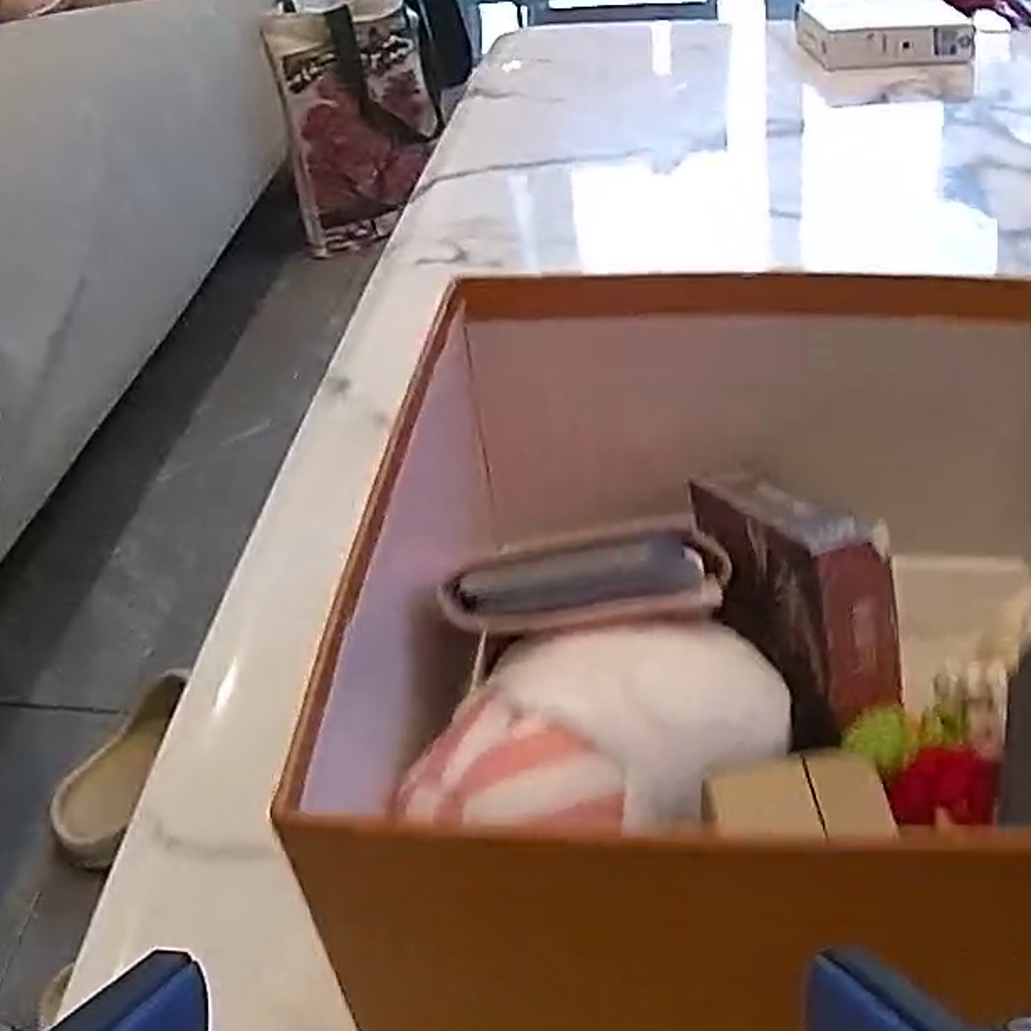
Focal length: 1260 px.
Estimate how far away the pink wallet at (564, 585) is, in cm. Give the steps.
Physical size ≈ 7.9 cm
Edge pixels: (441, 601), (729, 564)
Size in the image = √((729 - 441)² + (601 - 564)²) = 290 px
Distance from the camera = focal length × physical size / size in the image = 1260 × 7.9 / 290 = 34.3 cm
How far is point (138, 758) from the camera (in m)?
0.902
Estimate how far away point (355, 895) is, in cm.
24.5
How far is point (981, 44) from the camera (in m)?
0.816
